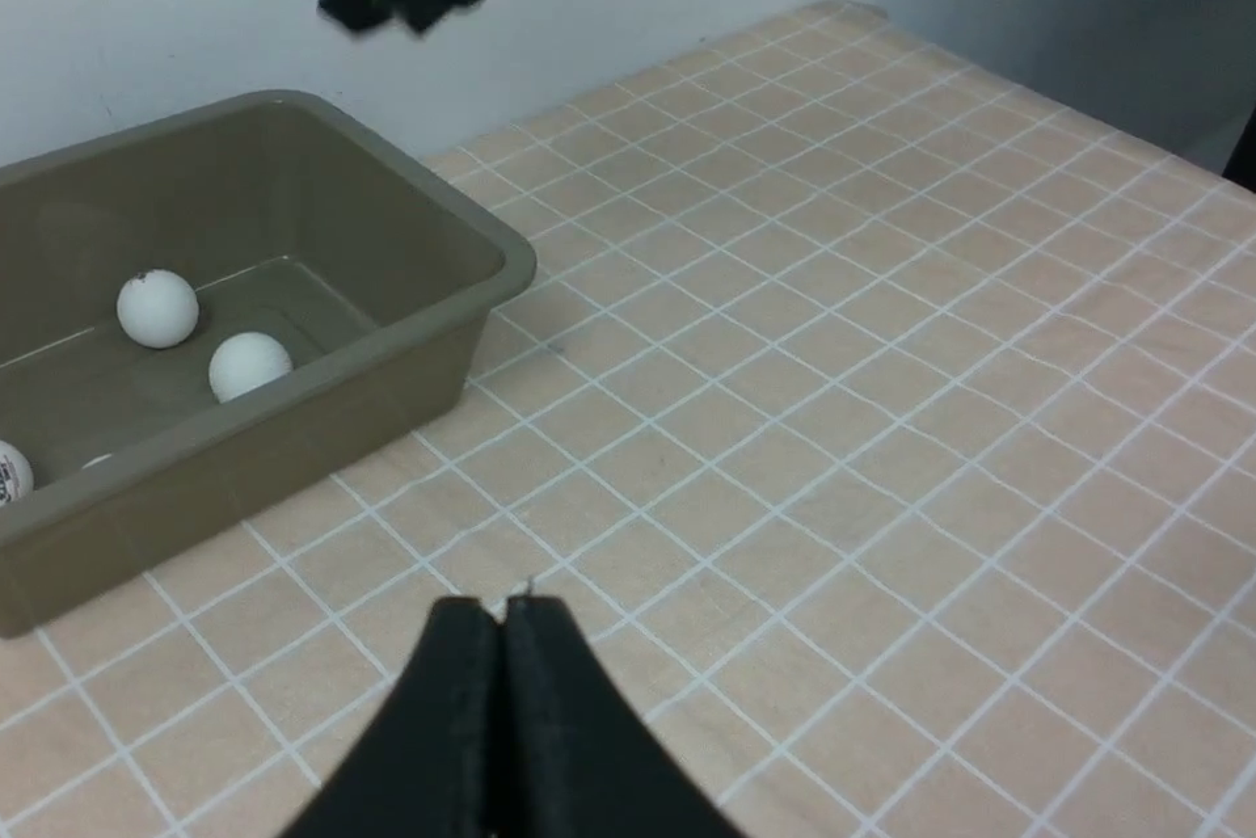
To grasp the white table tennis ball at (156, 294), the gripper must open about 0.041 metres.
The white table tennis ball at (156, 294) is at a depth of 0.612 metres.
